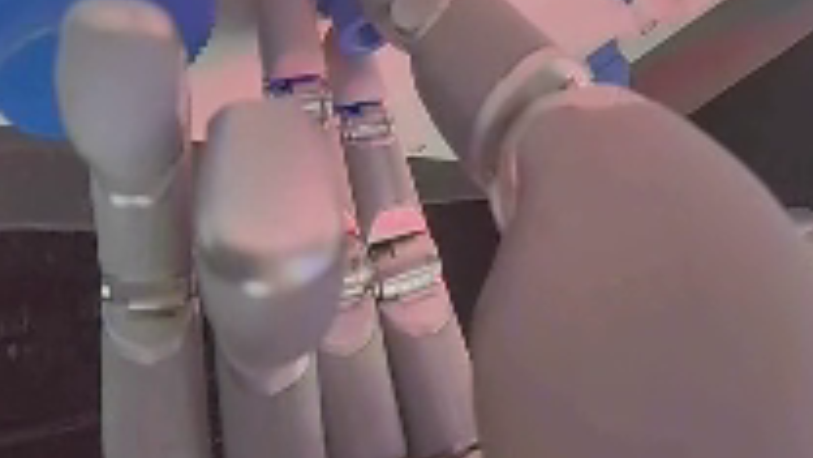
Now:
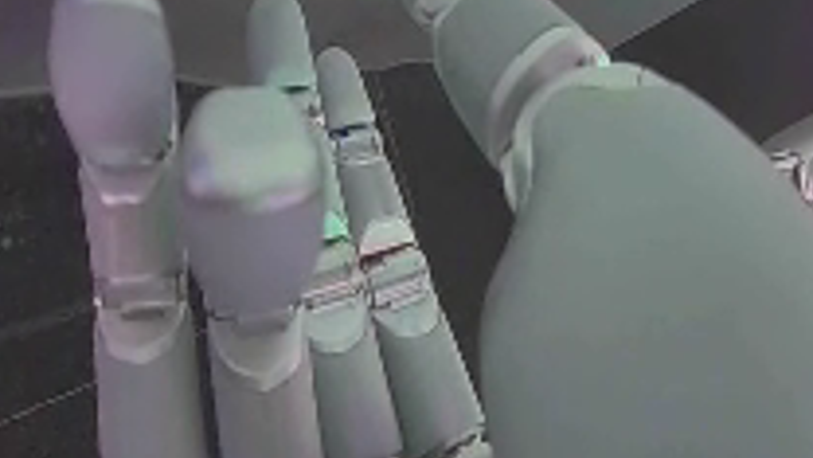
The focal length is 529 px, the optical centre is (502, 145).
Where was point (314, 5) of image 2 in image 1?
hidden
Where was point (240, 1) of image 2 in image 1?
hidden
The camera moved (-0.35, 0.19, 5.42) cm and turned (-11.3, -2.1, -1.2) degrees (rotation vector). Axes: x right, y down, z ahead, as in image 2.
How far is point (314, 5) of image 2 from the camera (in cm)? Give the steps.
Match in image 1: hidden, so can't triangulate
Estimated depth ≈ 20.3 cm
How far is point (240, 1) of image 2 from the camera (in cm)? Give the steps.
Match in image 1: hidden, so can't triangulate
Estimated depth ≈ 16.8 cm
